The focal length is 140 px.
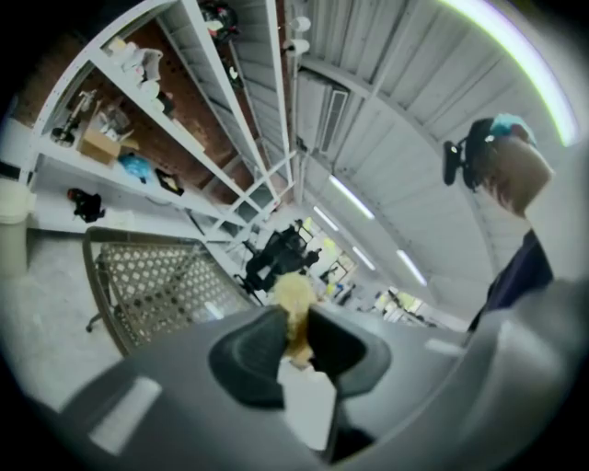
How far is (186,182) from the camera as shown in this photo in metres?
1.423

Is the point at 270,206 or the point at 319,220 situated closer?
the point at 270,206

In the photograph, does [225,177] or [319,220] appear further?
[319,220]

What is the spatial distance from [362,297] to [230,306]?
5.980 meters

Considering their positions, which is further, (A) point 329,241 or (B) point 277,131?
(A) point 329,241

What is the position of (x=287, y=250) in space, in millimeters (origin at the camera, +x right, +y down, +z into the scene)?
(-88, 174, 1517)

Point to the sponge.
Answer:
[293,299]

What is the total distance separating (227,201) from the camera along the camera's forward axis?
2.601m

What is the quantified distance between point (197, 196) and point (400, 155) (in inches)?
106.00

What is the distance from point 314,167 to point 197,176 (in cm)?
287.0

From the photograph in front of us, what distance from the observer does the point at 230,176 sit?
209.0 centimetres

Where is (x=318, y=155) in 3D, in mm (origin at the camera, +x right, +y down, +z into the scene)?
(513, -1743, 2782)

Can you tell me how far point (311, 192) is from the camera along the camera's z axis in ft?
15.397

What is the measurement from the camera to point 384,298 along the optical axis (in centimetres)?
512.3

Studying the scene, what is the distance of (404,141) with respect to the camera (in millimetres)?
1267

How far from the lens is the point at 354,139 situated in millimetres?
1863

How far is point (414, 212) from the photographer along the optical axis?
6.356 ft

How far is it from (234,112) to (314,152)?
2411 millimetres
